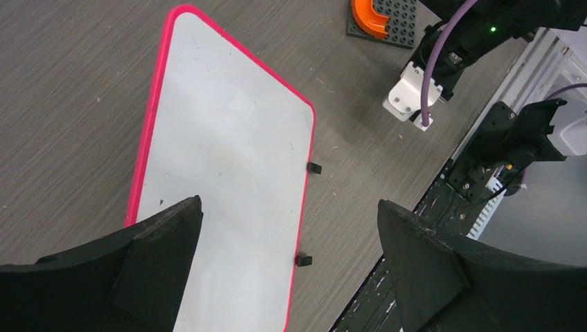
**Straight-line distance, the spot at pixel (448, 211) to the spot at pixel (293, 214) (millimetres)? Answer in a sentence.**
The segment joining the spot at pixel (448, 211) and the spot at pixel (293, 214) has a length of 292 millimetres.

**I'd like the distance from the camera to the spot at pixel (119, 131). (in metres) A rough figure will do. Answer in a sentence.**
The spot at pixel (119, 131) lies at roughly 0.43 metres from the camera.

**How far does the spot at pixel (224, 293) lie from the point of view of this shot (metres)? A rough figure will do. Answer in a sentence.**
Seen from the camera, the spot at pixel (224, 293) lies at a depth of 0.31 metres.

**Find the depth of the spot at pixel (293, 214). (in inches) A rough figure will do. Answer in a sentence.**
Relative to the camera, the spot at pixel (293, 214) sits at a depth of 17 inches.

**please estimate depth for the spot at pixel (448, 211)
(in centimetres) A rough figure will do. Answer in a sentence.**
The spot at pixel (448, 211) has a depth from the camera of 53 centimetres.

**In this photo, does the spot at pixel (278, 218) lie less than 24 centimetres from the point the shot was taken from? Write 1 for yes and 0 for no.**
0

